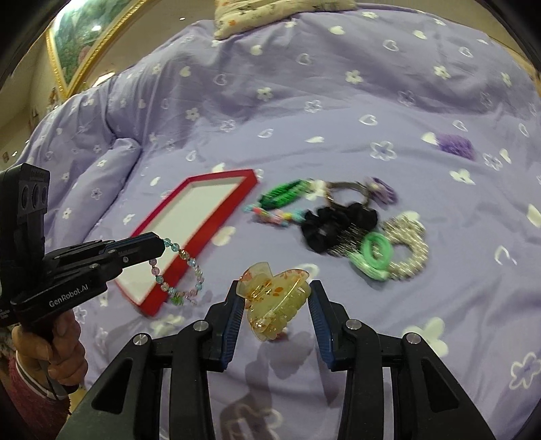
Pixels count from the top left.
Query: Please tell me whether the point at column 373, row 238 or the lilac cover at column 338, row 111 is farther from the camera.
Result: the lilac cover at column 338, row 111
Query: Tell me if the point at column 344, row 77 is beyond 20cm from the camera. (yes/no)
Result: yes
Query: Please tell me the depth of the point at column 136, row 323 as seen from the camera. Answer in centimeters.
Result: 20.8cm
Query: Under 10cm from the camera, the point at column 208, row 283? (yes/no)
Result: no
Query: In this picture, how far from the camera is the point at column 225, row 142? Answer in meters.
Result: 0.517m
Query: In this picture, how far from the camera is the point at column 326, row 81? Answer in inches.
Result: 16.8in
